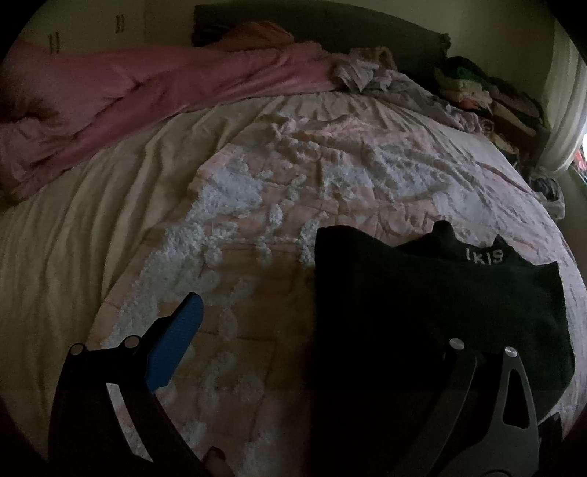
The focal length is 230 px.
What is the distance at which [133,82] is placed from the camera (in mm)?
374

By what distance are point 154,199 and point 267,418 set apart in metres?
0.252

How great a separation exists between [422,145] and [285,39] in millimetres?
1293

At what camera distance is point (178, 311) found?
8.7 centimetres

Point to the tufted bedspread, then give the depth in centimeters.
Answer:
[257, 206], 23.3 centimeters

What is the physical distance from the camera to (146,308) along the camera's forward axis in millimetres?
149

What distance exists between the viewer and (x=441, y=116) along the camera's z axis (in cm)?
62.6

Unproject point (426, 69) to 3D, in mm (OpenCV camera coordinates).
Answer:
(1072, -1327, 1222)

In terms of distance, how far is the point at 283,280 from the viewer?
6.90 inches

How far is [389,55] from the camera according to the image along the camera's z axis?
1.089m

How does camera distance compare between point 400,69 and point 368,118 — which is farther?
point 400,69

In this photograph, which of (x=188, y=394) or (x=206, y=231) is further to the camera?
(x=206, y=231)

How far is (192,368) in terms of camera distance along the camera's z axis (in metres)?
0.127

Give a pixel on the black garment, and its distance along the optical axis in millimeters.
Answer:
(440,301), 143 millimeters

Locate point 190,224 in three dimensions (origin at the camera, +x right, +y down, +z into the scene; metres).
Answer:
(-0.098, -0.009, 0.202)

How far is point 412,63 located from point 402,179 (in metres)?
1.719

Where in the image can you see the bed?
(73, 228)

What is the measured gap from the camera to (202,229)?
0.200 metres

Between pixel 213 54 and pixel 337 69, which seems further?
pixel 337 69

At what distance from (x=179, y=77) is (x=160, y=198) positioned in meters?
0.467
